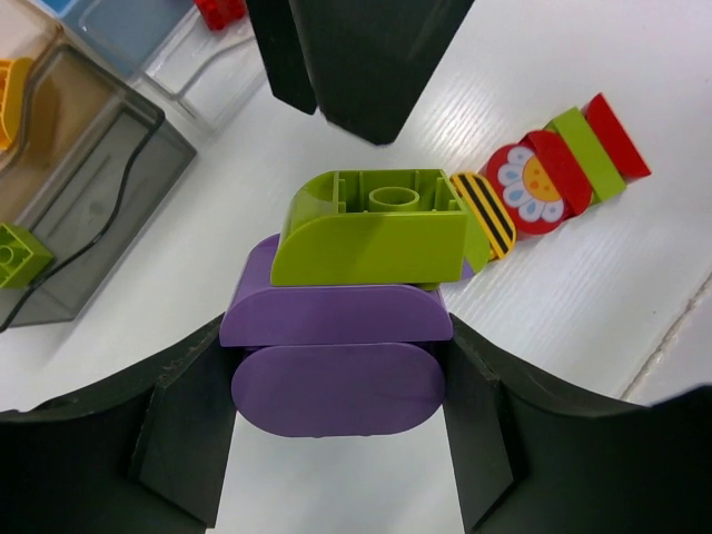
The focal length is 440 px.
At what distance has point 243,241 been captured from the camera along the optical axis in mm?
310

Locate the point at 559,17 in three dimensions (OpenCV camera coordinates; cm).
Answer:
(14.7, -18.5, 32.0)

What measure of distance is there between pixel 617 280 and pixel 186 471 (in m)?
0.303

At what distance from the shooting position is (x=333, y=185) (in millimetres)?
122

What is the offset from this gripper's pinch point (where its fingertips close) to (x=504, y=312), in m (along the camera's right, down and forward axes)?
(0.107, 0.012, 0.153)

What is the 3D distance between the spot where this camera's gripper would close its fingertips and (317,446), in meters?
0.182

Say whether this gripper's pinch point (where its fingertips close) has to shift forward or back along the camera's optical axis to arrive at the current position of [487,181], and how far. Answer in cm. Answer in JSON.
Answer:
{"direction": "forward", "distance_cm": 13.1}

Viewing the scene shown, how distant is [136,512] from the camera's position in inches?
2.97

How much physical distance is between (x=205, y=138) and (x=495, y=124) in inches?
8.30

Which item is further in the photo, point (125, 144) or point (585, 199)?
point (125, 144)

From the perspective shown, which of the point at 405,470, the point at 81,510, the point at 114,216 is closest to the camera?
the point at 81,510

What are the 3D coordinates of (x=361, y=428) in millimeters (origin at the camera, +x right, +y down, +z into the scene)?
(0, 48, 129)

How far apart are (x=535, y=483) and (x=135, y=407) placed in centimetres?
6.7

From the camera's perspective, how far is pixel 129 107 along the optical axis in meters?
0.318

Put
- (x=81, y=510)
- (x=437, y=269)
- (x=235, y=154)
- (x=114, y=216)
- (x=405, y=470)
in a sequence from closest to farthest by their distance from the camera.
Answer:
(x=81, y=510), (x=437, y=269), (x=114, y=216), (x=405, y=470), (x=235, y=154)

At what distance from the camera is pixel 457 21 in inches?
2.21

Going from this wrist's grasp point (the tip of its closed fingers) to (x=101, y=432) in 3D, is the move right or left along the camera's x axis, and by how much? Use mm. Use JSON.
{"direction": "left", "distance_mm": 32}

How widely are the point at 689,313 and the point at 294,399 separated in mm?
300

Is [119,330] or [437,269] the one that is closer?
[437,269]

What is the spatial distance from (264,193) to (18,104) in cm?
16.7

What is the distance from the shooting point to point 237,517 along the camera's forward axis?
11.56 inches

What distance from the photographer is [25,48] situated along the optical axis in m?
0.316

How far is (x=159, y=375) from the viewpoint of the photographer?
91 mm

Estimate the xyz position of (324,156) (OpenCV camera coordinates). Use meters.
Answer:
(-0.026, -0.080, 0.314)

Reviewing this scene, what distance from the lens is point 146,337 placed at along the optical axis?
1.000ft

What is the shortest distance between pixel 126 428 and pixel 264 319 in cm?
4.6
